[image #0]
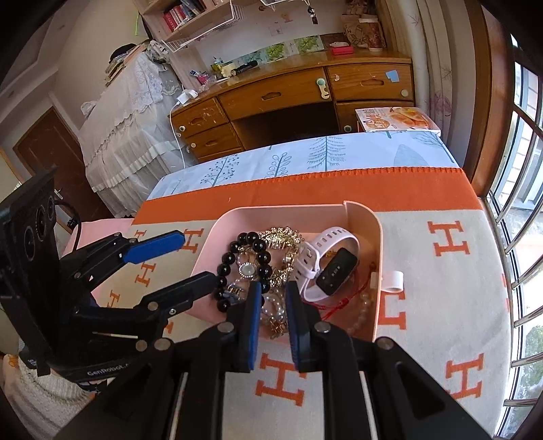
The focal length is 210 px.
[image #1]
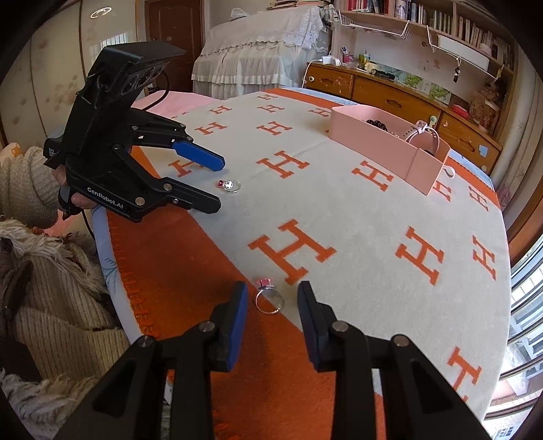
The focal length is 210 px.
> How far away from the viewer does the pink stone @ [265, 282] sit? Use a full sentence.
In camera coordinates, the pink stone @ [265, 282] has a depth of 0.128 m.
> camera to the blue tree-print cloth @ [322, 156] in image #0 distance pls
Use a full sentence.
The distance from the camera to the blue tree-print cloth @ [322, 156] in image #0 is 0.309 m.
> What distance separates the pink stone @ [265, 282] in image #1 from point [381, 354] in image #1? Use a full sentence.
The pink stone @ [265, 282] in image #1 and point [381, 354] in image #1 sit about 0.083 m from each other.
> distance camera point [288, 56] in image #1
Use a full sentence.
Measured from the camera, point [288, 56] in image #1 is 0.976 m away.
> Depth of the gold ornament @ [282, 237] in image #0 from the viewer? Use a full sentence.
The depth of the gold ornament @ [282, 237] in image #0 is 0.229 m.
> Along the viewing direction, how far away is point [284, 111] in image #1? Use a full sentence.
From where the picture was taken, point [284, 111] in image #1 is about 0.362 m away.
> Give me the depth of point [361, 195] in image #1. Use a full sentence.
Seen from the camera, point [361, 195] in image #1 lies at a depth of 0.192 m.
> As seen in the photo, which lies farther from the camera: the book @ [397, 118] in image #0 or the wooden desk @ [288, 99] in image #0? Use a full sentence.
Of the book @ [397, 118] in image #0 and the wooden desk @ [288, 99] in image #0, the more distant from the viewpoint is the wooden desk.
